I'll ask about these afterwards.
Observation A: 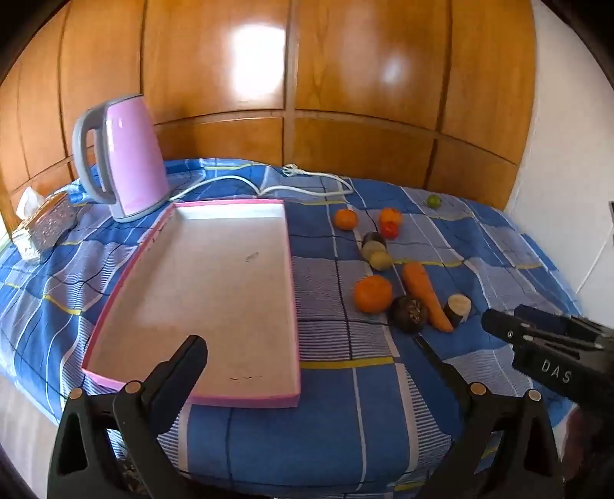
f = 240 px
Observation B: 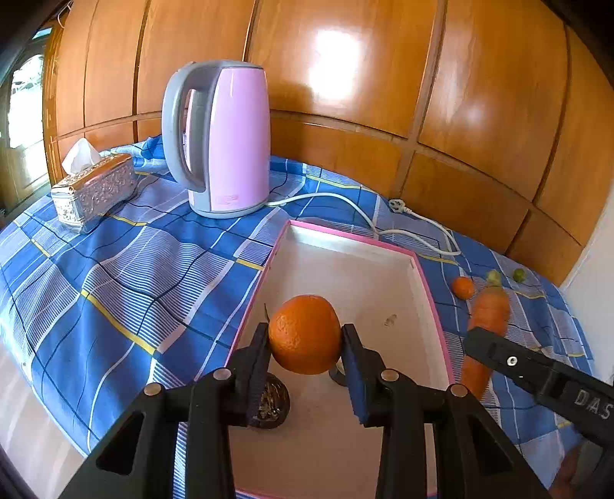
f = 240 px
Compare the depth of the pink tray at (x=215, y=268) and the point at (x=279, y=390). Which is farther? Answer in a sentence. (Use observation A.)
I'd go with the pink tray at (x=215, y=268).
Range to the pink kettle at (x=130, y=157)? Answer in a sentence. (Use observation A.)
Its depth is about 29.9 cm.
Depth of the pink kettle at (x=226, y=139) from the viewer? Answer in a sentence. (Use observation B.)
I'd say 27.5 cm.
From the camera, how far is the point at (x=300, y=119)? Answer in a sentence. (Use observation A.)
I'd estimate 47.2 cm.
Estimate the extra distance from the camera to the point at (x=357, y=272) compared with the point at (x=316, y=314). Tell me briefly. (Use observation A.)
By about 5.9 cm.
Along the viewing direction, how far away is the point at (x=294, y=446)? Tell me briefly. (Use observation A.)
13.3 cm.
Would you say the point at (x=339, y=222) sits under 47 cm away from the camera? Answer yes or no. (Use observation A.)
yes
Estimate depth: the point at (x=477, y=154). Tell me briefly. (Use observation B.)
Roughly 37.4 cm.
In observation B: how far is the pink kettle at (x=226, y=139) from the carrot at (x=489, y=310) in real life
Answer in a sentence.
The distance is about 34.2 cm.
